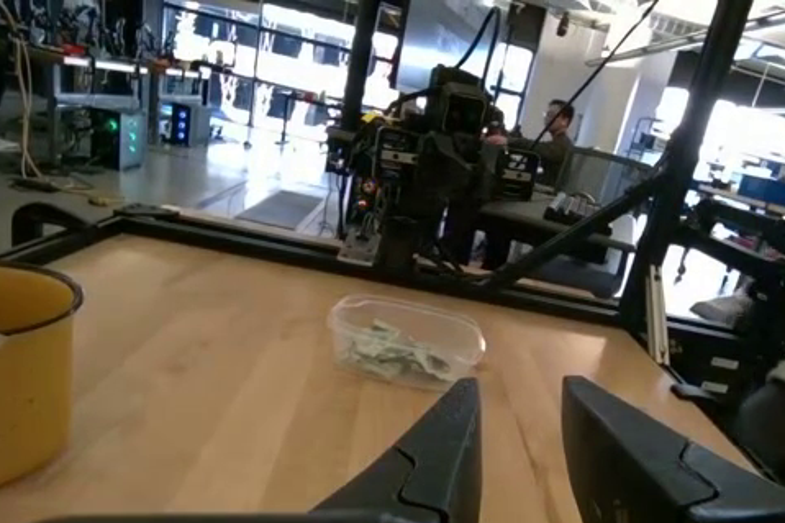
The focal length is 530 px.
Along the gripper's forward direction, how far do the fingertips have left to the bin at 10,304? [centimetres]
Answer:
Something like 19.8 cm.
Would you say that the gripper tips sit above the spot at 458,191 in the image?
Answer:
No.
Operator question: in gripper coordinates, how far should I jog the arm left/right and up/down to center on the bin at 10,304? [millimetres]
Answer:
The in-plane displacement from the gripper axis to the bin at 10,304 amounts to 286 mm to the left and 54 mm down.
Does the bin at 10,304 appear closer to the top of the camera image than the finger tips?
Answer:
Yes.
